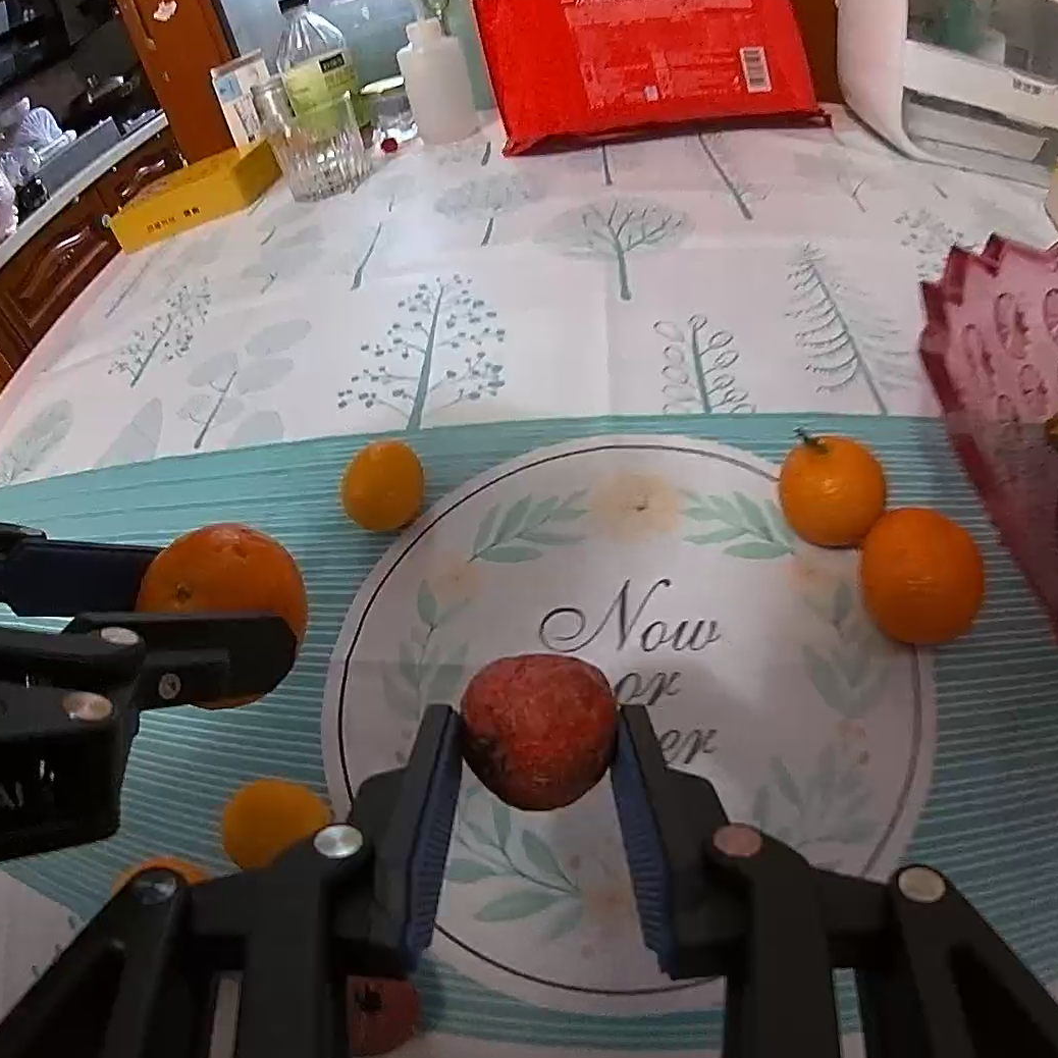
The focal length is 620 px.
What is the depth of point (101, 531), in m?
0.276
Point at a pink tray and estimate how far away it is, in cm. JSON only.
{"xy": [1033, 349], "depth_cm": 20.0}
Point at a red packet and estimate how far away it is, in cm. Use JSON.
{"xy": [646, 56], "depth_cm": 37.0}
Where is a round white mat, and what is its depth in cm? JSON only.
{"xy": [786, 745], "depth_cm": 17.3}
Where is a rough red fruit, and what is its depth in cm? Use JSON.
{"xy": [537, 742], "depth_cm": 10.5}
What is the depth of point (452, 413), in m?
0.272
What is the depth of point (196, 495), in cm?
27.4
